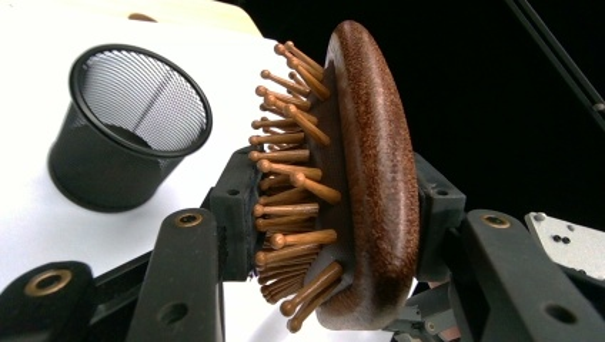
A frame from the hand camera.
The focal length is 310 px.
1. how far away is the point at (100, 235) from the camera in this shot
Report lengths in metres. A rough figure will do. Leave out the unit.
0.24
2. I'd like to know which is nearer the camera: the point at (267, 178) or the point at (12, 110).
point at (267, 178)
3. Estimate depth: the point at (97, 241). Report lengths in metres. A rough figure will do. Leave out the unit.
0.23
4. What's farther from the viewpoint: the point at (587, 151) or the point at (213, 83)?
point at (587, 151)
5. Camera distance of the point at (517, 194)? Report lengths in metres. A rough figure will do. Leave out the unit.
1.02
